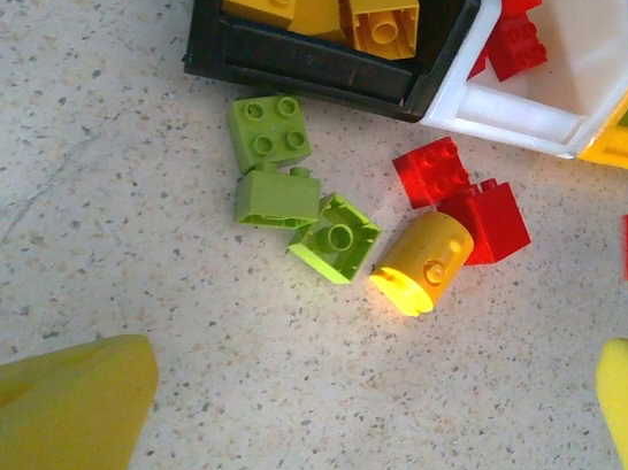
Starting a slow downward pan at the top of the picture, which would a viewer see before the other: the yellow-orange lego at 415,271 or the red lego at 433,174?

The red lego.

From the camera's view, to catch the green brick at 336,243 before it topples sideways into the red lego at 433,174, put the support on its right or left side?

Right.

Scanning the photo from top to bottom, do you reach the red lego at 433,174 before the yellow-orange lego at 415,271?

Yes.

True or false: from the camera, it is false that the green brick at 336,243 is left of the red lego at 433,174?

False.

